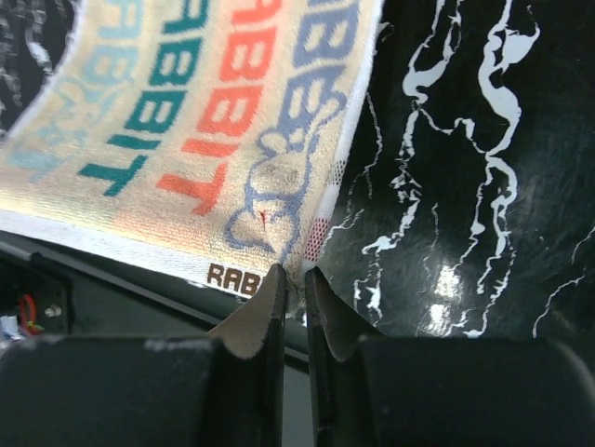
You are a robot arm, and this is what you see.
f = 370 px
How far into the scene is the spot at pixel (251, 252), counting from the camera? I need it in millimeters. 157 mm
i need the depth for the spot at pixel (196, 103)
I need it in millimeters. 223 mm
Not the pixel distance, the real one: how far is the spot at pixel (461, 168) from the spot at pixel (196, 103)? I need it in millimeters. 163 mm
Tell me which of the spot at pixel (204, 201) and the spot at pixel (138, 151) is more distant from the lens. the spot at pixel (138, 151)
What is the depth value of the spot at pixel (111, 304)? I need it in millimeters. 365 mm
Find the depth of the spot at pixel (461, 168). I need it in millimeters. 210 mm
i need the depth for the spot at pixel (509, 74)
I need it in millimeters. 191 mm
